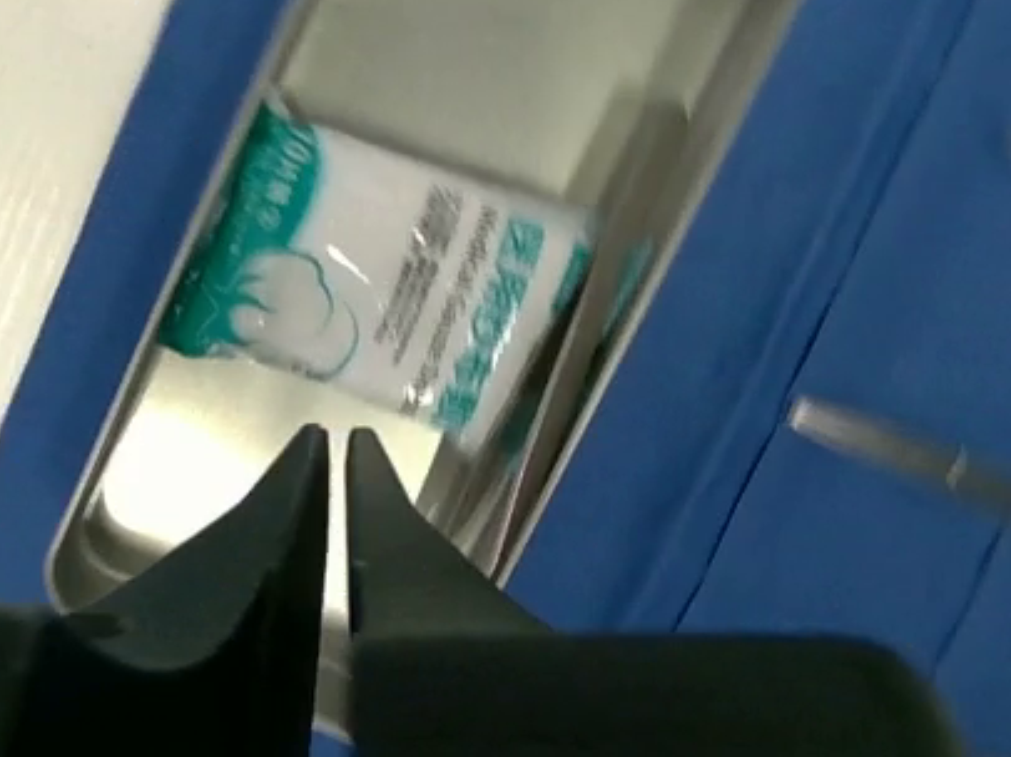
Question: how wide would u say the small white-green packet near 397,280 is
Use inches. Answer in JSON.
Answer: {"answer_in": 1.9}

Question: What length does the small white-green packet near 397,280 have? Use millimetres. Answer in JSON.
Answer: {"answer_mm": 72}

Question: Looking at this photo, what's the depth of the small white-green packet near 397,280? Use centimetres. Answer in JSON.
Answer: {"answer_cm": 19.5}

